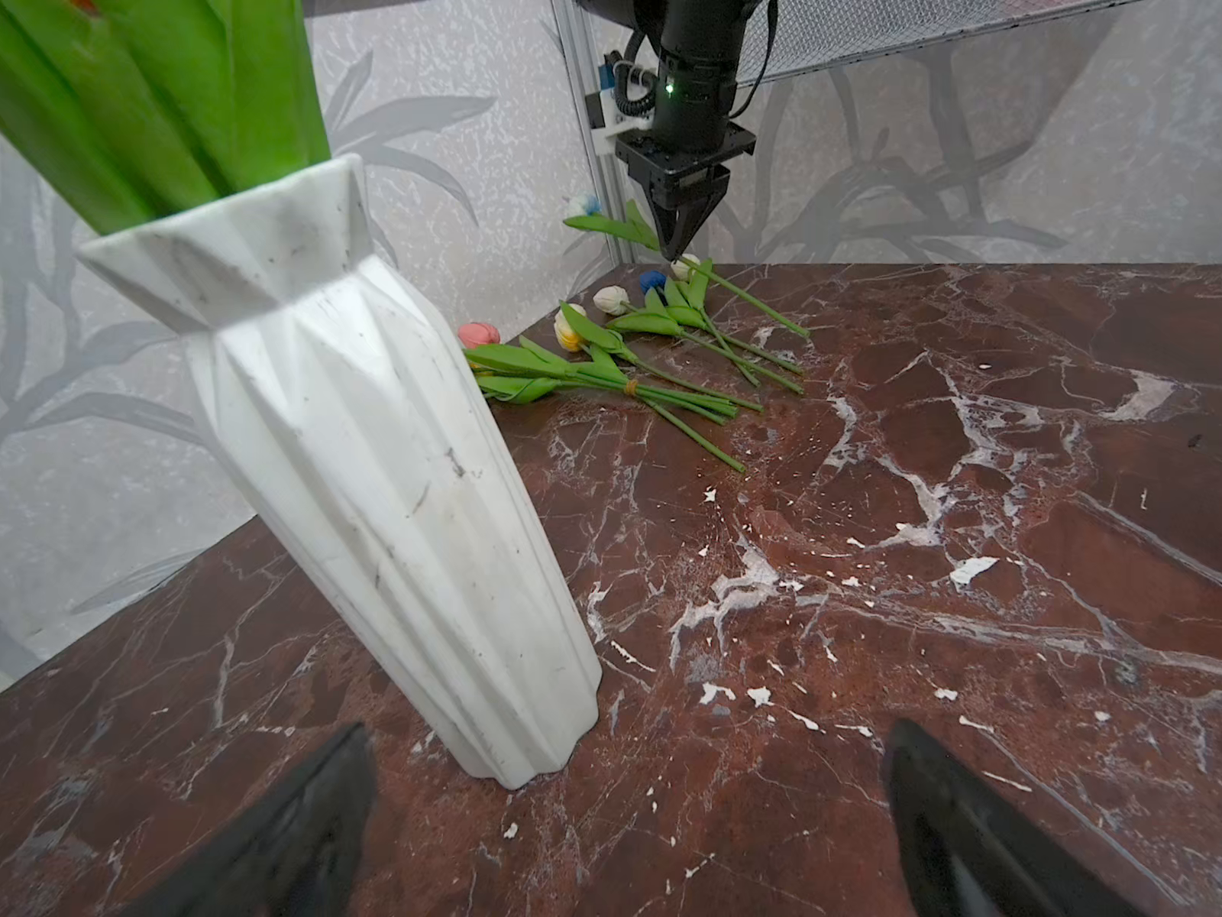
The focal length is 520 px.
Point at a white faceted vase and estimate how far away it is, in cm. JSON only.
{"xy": [344, 422], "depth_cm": 14.6}
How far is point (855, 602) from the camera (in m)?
0.279
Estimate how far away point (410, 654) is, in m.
0.193
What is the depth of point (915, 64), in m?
0.536
